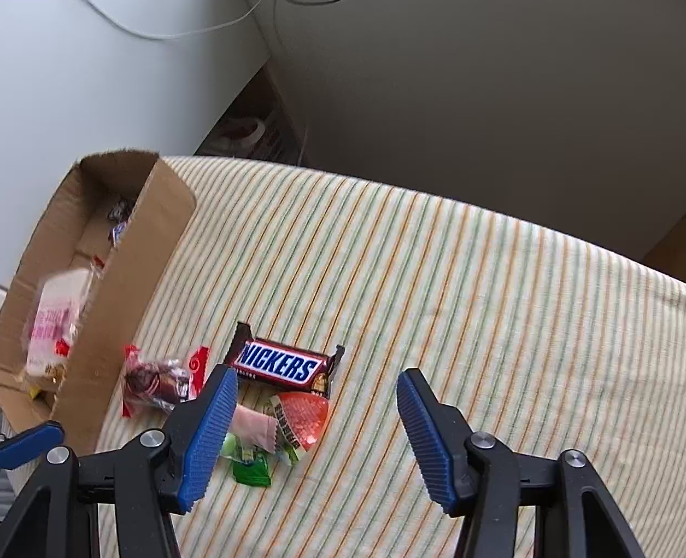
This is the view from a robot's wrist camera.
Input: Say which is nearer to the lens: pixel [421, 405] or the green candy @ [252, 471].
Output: pixel [421, 405]
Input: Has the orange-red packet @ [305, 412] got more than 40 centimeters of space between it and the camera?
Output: no
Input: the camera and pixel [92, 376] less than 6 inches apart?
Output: no
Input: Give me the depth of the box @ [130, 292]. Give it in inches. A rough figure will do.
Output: 9
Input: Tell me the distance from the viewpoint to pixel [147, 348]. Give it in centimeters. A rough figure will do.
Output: 23
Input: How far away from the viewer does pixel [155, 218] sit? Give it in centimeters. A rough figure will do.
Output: 23
